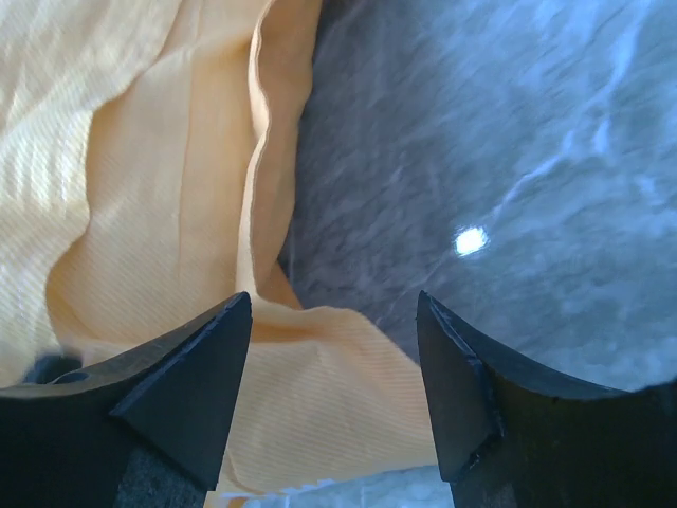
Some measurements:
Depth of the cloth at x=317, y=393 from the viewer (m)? Depth: 0.181 m.
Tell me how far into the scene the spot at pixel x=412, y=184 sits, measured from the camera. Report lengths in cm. Roughly 28.1 cm.
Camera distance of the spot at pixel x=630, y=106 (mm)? About 213 mm.
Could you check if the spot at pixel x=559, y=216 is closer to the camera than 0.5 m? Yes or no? yes
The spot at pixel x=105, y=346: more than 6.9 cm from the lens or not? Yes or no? yes
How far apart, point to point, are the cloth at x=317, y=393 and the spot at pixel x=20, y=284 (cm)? Just about 12.7 cm.
